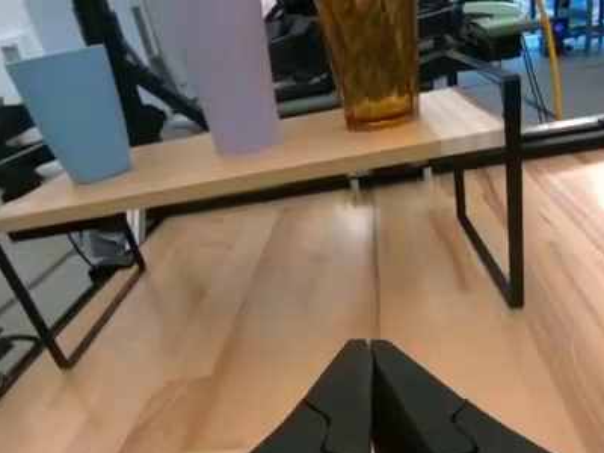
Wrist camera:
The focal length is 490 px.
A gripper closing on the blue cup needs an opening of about 3 inches.
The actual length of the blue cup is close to 4 inches.
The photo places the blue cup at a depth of 15 inches.
